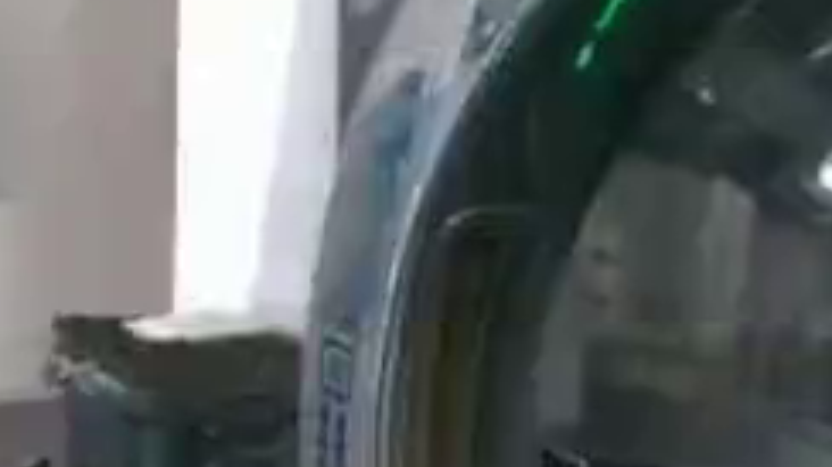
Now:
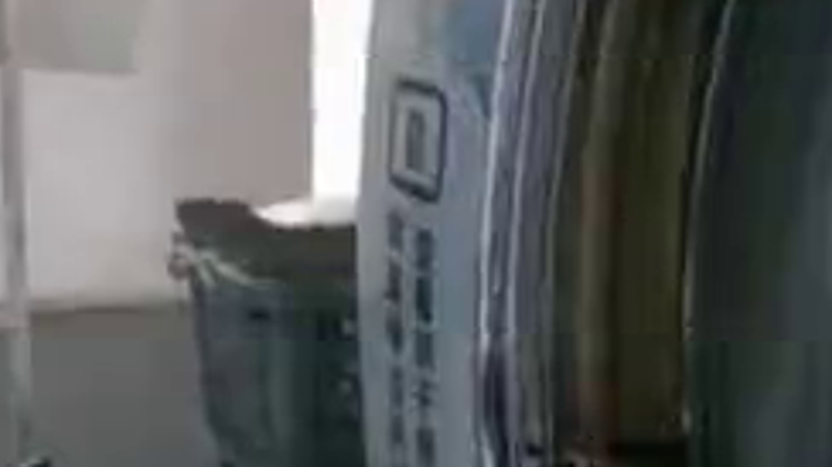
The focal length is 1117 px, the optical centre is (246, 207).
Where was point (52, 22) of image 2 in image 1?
out of view
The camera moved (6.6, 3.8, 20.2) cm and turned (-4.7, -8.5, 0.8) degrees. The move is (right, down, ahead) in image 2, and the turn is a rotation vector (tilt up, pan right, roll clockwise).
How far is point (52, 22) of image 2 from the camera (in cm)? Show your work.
Match in image 1: out of view, so can't triangulate
Depth by eye ≈ 144.0 cm
